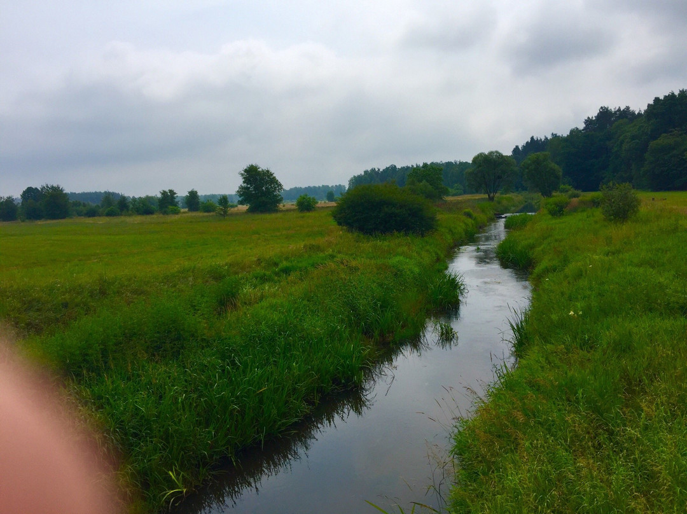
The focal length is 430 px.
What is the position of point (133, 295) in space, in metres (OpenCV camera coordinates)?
(-6.24, 1.14, 12.64)

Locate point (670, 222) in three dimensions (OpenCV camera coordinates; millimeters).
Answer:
(12392, -1291, 16156)

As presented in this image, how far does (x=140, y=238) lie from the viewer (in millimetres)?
34812

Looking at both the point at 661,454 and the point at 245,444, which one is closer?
the point at 661,454

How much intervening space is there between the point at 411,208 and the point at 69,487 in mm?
24004

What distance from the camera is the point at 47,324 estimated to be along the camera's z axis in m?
9.87

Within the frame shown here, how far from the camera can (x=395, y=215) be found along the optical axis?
26.4 meters

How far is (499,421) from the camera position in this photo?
598 cm

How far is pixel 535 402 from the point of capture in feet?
19.7

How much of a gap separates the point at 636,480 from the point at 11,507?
6.82 metres

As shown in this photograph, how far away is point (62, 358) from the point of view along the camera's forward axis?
7.34 m

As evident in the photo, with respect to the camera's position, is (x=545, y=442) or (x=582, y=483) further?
(x=545, y=442)

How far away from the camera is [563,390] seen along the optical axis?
6.16 meters

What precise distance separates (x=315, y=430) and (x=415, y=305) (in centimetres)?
669

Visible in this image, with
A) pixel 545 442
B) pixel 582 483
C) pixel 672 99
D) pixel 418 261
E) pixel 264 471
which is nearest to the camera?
pixel 582 483

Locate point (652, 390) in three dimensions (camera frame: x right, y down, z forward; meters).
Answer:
(4.02, 1.74, 5.54)

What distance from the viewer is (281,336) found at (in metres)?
9.90

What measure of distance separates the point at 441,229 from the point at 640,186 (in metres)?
54.1

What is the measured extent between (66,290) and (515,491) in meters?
12.1

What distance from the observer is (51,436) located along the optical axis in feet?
19.2

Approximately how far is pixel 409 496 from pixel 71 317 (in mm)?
9046

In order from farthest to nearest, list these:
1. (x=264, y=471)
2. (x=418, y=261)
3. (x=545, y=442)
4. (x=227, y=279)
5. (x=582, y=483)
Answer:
(x=418, y=261) > (x=227, y=279) > (x=264, y=471) > (x=545, y=442) > (x=582, y=483)

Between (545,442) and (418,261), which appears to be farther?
(418,261)
